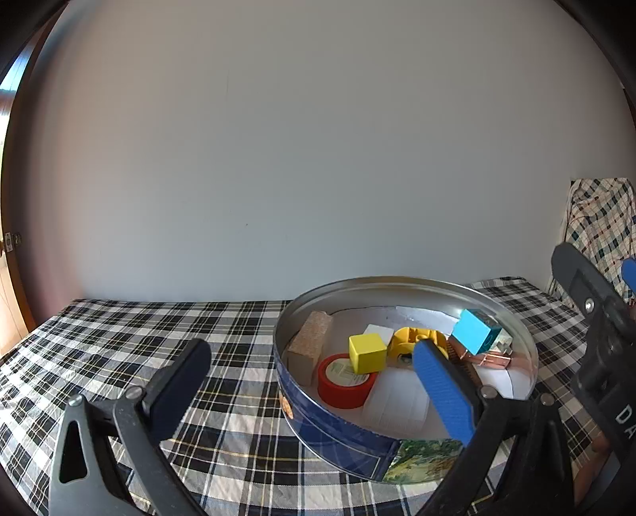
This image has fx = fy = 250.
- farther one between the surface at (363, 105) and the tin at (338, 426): The surface at (363, 105)
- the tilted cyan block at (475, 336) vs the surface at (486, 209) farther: The surface at (486, 209)
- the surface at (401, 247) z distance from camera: 41.2 cm
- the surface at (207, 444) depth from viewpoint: 15.2 cm
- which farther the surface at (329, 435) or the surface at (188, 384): The surface at (329, 435)
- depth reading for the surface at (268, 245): 40.3 cm
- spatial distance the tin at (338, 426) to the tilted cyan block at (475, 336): 15.7 cm
